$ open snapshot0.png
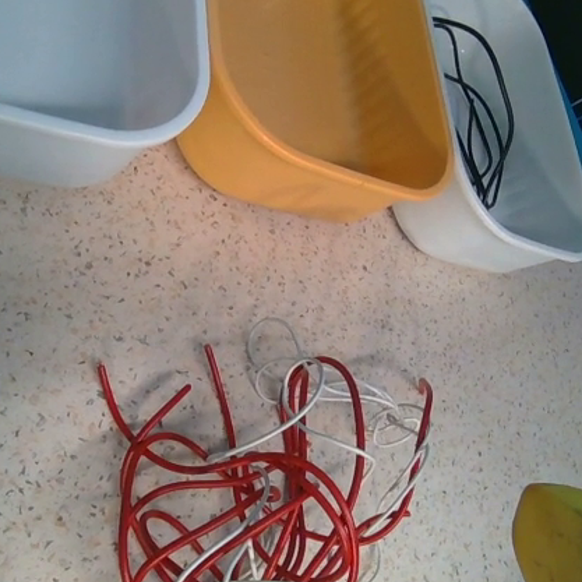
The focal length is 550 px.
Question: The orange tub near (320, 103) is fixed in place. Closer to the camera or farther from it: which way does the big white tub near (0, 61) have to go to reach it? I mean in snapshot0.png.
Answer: farther

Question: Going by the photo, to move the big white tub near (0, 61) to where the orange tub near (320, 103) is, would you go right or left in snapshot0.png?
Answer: right

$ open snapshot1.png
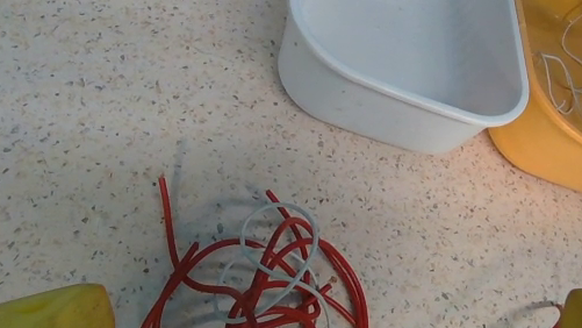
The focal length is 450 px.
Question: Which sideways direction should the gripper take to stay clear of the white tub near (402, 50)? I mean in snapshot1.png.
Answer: left

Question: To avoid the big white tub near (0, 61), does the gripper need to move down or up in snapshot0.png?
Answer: down

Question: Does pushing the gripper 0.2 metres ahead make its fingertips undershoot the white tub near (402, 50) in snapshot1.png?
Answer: Yes.

